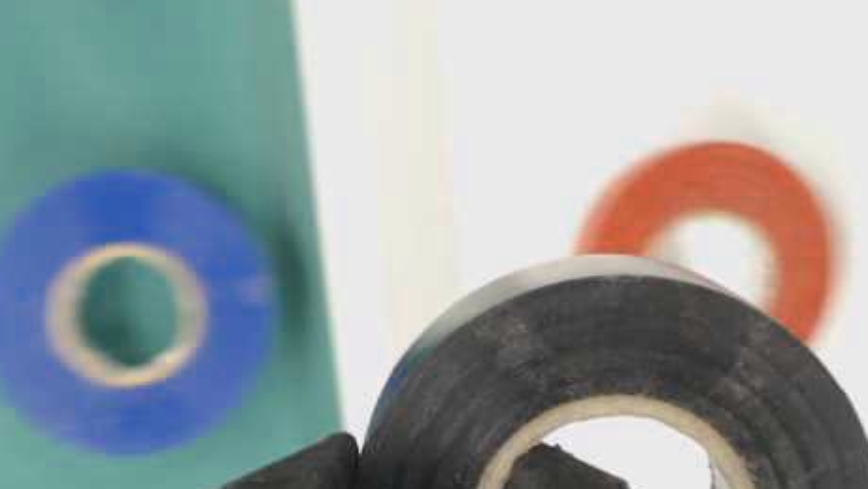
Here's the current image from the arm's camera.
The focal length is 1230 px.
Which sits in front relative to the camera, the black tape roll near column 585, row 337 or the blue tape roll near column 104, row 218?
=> the black tape roll
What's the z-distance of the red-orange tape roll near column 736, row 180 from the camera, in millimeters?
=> 321 mm
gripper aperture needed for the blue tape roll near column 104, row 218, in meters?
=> 0.073 m
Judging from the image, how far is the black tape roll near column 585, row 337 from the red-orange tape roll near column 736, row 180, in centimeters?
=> 20.1 cm
